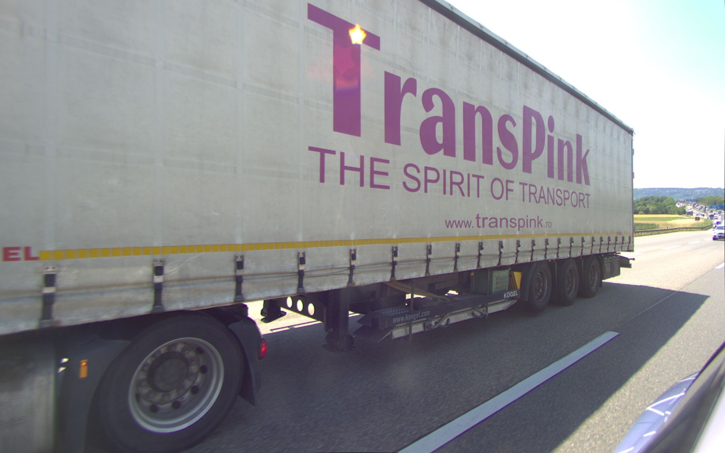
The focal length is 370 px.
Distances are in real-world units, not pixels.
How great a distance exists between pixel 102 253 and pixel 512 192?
5042 millimetres

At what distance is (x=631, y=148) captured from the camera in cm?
959

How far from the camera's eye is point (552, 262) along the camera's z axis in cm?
645

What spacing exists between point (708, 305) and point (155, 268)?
29.8ft

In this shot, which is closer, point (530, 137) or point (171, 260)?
point (171, 260)

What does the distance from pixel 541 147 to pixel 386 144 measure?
3.68 m

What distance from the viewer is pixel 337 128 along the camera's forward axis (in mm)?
3336

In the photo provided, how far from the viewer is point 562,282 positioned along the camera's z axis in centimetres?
677

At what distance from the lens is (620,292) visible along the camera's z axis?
27.3 ft

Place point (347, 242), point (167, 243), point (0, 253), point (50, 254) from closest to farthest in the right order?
point (0, 253), point (50, 254), point (167, 243), point (347, 242)

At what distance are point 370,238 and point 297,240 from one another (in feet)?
2.54

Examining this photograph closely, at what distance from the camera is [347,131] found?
3420 mm

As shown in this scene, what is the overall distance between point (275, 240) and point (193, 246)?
61cm

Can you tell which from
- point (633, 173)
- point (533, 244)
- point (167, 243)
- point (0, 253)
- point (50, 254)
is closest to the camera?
point (0, 253)

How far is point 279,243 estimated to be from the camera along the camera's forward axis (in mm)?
2889

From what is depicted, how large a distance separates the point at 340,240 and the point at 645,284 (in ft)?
32.0

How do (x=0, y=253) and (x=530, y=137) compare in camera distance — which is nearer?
(x=0, y=253)

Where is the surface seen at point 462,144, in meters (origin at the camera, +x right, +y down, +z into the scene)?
(1.29, -0.92, 4.62)

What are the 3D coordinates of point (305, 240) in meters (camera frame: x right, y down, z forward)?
(-0.42, 0.14, 3.02)

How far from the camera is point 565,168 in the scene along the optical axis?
6.83 m

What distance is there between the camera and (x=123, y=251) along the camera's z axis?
2.25m

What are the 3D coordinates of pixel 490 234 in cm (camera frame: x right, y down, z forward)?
(181, 16, 510)

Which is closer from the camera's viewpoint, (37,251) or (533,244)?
(37,251)
